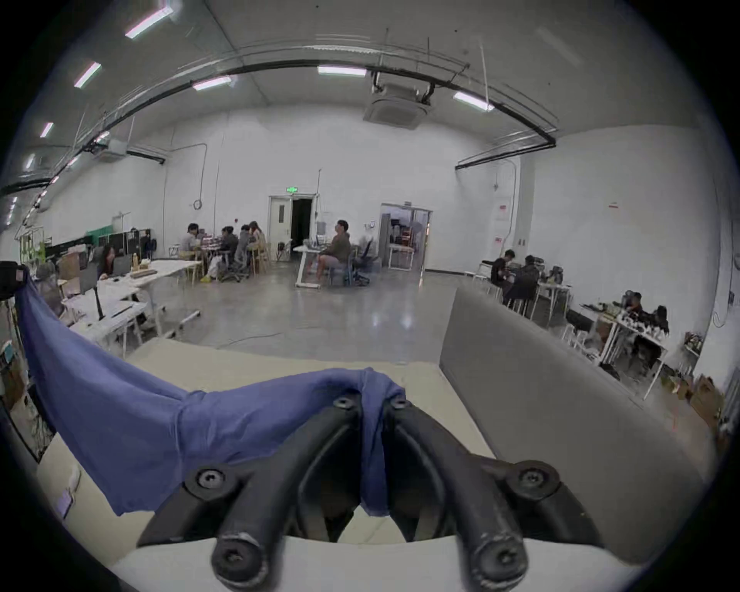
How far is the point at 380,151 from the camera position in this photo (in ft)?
19.163

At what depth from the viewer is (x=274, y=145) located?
5.315 metres

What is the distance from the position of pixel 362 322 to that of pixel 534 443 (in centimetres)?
260.5

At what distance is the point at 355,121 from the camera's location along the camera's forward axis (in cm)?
541.1

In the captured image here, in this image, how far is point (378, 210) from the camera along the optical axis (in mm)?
6443

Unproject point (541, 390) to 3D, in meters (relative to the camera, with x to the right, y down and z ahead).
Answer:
(0.519, 0.284, 0.487)

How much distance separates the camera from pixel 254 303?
314.3 cm

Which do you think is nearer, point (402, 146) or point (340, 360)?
point (340, 360)

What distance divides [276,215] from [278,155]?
6.311ft

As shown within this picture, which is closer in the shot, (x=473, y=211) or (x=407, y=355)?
(x=407, y=355)

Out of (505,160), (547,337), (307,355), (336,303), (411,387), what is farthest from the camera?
(505,160)

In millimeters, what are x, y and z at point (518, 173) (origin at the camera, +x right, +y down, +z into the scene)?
(4821, -3973, 5295)

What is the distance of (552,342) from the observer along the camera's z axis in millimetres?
502

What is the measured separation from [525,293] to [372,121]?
4281 mm

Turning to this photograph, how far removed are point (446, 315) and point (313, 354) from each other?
2400 millimetres

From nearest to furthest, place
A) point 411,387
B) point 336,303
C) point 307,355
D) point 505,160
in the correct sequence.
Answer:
point 411,387 → point 307,355 → point 336,303 → point 505,160

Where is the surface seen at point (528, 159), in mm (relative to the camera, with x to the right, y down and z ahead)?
(5308, -4551, 5077)

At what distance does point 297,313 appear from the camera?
2999 millimetres

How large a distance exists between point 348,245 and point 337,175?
130.99 inches

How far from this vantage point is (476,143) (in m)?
5.910

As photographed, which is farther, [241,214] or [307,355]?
[241,214]

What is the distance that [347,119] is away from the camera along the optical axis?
5357mm

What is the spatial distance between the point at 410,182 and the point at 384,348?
19.134 feet
